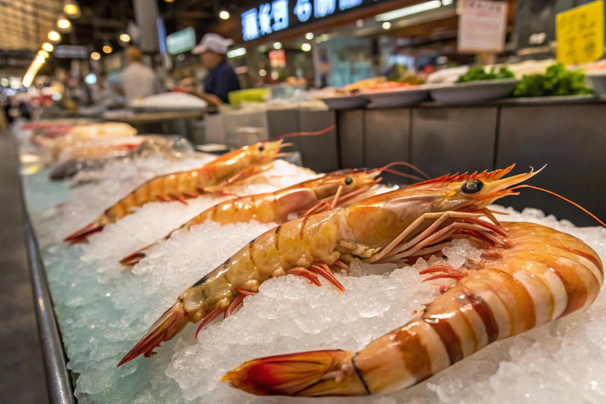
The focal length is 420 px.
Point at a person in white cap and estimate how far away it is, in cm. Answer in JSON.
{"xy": [216, 69], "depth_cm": 386.6}
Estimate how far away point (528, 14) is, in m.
3.193
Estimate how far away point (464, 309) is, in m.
0.666
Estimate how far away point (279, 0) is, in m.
4.982
